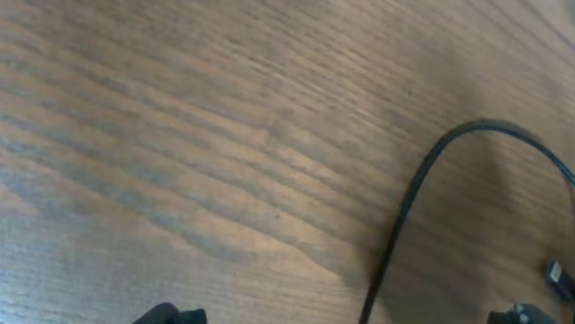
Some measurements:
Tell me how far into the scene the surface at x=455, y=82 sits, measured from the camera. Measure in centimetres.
34.6 centimetres
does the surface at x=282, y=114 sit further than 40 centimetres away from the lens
nope
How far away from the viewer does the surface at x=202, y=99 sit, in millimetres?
279 millimetres
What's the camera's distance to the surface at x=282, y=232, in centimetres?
29.9 centimetres
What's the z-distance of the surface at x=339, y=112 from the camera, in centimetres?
31.1 centimetres
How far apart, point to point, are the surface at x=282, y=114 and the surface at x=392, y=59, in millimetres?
81 millimetres
